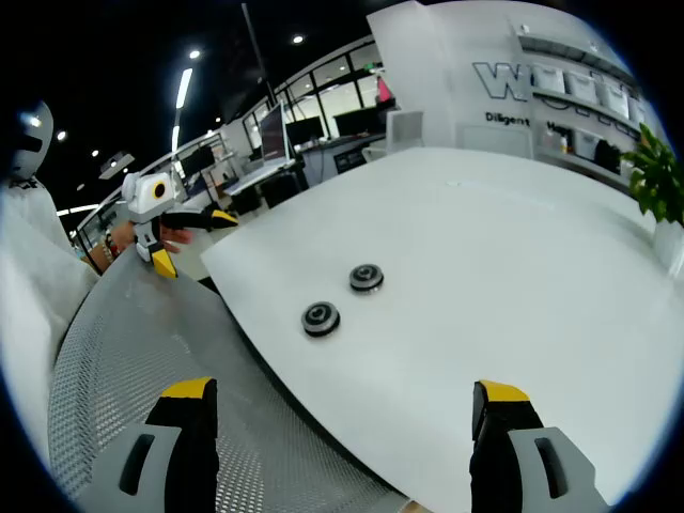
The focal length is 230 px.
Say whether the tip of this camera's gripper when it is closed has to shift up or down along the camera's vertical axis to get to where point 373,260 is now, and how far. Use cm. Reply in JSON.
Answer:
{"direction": "up", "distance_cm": 7.9}

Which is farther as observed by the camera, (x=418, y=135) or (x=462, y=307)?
(x=418, y=135)

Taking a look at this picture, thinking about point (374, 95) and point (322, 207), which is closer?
point (322, 207)

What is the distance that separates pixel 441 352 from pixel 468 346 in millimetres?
28

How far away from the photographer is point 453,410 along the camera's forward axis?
0.143 m

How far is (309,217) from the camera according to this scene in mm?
538

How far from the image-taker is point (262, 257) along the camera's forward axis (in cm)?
43.3

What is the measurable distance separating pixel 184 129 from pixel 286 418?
17.622 feet

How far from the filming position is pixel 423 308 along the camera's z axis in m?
0.240

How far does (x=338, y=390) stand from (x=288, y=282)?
0.643 feet

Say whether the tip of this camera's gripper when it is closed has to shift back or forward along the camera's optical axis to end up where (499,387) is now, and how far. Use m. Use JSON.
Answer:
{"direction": "back", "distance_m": 0.048}

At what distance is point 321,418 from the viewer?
0.167m

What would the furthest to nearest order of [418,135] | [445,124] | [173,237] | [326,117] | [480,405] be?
[326,117]
[445,124]
[418,135]
[173,237]
[480,405]

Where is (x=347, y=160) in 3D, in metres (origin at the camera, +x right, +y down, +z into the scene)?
(0.028, -1.131, 2.102)

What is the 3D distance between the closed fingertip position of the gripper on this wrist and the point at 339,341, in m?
0.109

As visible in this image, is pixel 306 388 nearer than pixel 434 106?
Yes

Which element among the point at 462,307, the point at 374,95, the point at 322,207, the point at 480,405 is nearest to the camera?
the point at 480,405

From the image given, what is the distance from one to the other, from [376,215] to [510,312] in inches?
12.84

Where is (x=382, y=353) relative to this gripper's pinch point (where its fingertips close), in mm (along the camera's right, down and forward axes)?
(32, 18, 84)

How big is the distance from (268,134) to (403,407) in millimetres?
999

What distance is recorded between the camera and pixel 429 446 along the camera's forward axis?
0.126 metres

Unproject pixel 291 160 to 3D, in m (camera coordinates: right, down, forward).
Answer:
(-0.194, -0.401, 0.728)

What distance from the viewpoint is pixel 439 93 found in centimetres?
162.6

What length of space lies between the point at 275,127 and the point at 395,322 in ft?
2.739

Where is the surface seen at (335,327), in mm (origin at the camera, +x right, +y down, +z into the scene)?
(-11, 62, 245)

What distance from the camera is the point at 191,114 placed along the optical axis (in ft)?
9.362

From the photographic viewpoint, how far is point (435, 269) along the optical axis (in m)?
0.284
